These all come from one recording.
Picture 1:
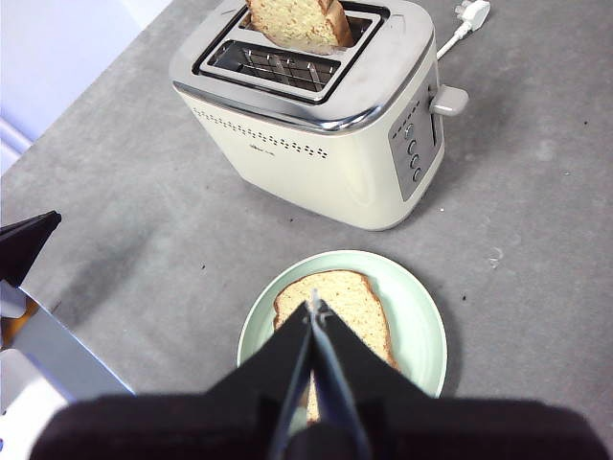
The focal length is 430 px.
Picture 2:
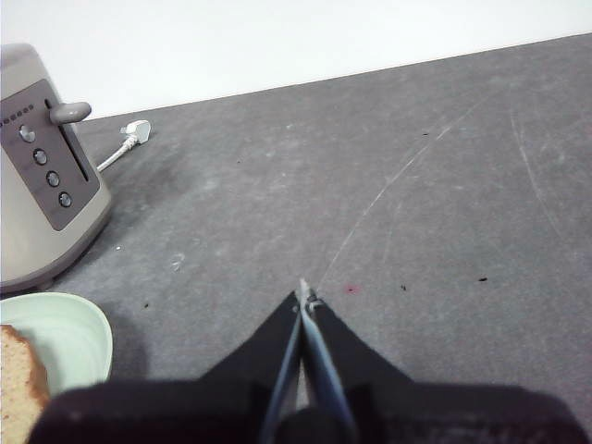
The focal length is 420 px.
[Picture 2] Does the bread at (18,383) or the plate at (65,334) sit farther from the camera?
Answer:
the plate
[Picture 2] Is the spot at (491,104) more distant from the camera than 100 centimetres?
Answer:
no
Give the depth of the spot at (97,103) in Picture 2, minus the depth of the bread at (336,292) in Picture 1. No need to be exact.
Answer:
36 centimetres
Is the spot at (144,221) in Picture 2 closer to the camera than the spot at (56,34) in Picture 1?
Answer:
yes
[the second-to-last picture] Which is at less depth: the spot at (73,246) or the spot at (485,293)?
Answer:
the spot at (485,293)
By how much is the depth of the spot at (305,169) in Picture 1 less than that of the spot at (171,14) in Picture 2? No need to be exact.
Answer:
30 centimetres
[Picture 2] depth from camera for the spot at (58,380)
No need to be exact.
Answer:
approximately 28 centimetres
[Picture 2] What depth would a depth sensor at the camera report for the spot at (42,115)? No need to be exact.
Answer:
approximately 35 centimetres
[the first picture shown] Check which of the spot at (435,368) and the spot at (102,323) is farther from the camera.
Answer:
the spot at (102,323)
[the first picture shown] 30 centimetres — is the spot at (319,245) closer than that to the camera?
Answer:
no
